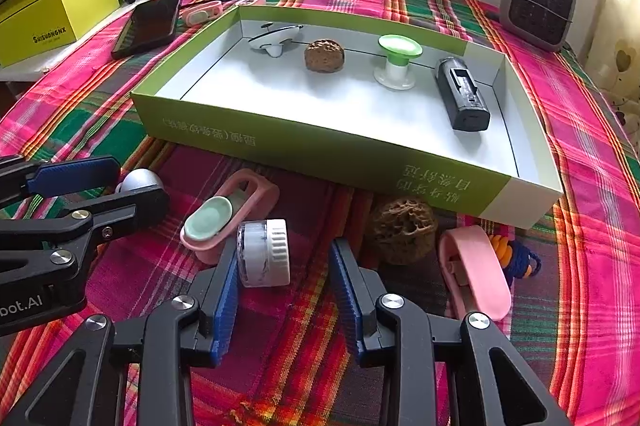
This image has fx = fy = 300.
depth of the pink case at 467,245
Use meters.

0.10 meters

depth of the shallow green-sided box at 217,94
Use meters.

0.20 meters

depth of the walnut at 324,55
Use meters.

0.19 meters

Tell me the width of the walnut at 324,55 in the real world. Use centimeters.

3 centimeters

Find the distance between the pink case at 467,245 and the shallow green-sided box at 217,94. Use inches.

7 inches

